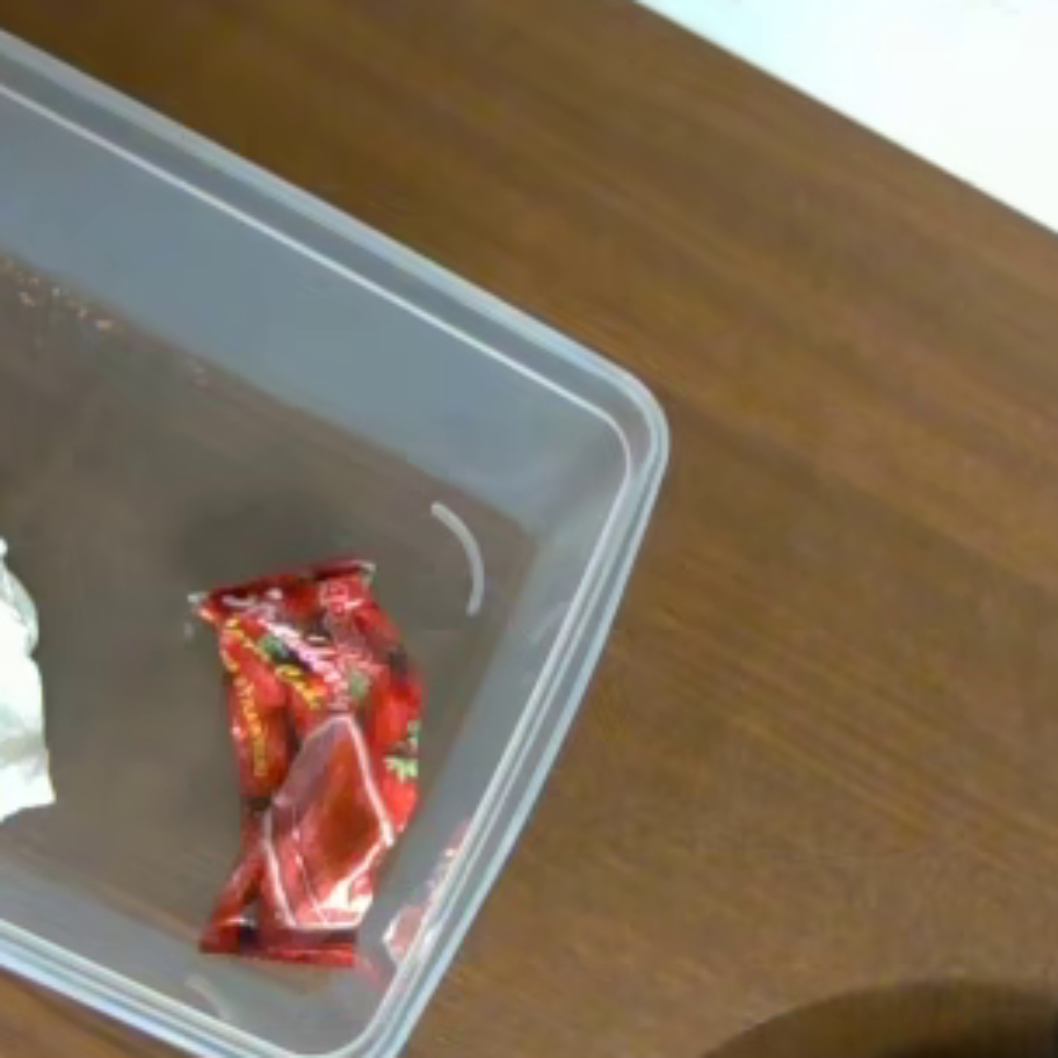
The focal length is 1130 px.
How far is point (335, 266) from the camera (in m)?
0.293
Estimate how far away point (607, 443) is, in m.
0.292
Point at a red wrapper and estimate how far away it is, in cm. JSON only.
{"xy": [321, 680], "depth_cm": 32.2}
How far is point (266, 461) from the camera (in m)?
0.365
